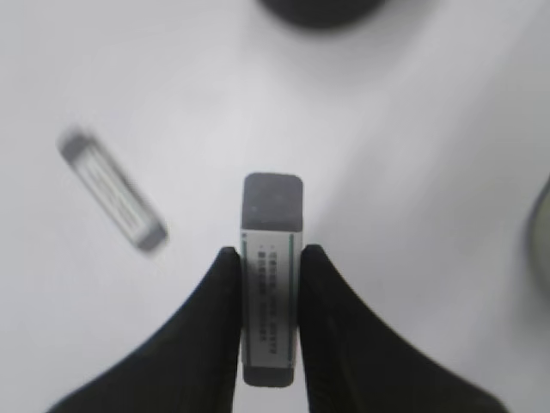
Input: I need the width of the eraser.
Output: about 1.4 cm
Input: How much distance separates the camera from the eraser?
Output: about 10.4 cm
